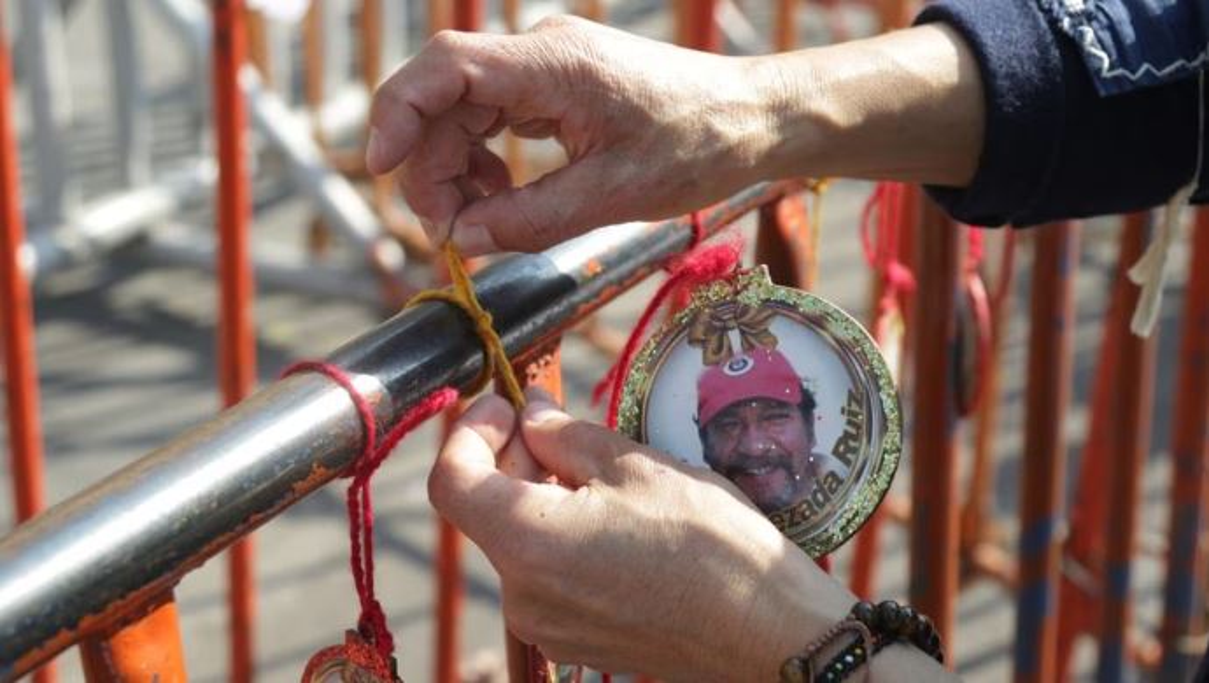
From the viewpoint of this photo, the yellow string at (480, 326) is 108.4 cm away.
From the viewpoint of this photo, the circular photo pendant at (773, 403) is 110.4 cm away.
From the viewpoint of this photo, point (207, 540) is 96.0 cm away.
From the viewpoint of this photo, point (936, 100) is 125.1 cm away.
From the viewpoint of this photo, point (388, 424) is 104.0 cm away.
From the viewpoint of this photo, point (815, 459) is 110.0 cm away.
